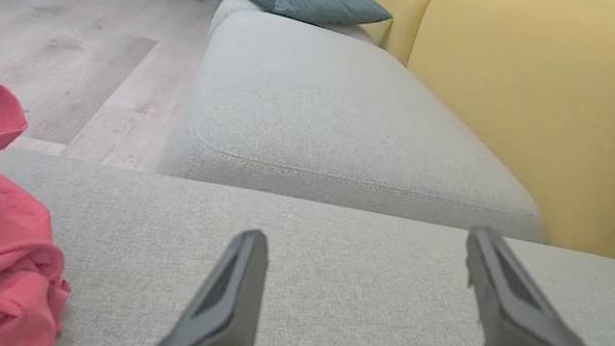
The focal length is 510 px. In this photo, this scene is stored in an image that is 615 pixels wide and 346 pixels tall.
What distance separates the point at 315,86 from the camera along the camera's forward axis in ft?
2.939

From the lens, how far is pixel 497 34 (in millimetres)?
1120

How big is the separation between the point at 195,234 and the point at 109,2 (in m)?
2.773

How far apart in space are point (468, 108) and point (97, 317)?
1043 millimetres

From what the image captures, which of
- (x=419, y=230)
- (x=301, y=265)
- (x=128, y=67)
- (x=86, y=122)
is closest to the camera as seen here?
(x=301, y=265)

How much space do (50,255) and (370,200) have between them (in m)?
0.462

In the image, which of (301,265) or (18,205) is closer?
(18,205)

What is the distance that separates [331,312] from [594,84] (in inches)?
26.13

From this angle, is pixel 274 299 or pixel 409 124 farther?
pixel 409 124

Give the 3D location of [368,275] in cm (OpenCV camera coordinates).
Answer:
(4.7, 7.8, 37.8)

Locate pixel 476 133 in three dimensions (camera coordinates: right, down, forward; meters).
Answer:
(0.378, -0.089, 1.112)

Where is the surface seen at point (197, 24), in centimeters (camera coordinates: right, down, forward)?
(-60.4, -82.7, 296.0)

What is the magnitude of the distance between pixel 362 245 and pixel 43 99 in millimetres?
1321

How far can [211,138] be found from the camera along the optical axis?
669mm

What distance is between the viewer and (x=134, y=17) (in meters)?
2.672

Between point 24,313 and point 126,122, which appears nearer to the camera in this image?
point 24,313

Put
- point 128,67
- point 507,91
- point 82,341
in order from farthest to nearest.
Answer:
point 128,67
point 507,91
point 82,341

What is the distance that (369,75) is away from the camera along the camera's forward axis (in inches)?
44.34

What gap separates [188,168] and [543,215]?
22.24 inches

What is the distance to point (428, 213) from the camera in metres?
0.685

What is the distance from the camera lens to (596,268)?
502 millimetres

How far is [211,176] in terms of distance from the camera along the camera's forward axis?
2.105 feet

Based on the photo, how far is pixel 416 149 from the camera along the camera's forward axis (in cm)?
75.3
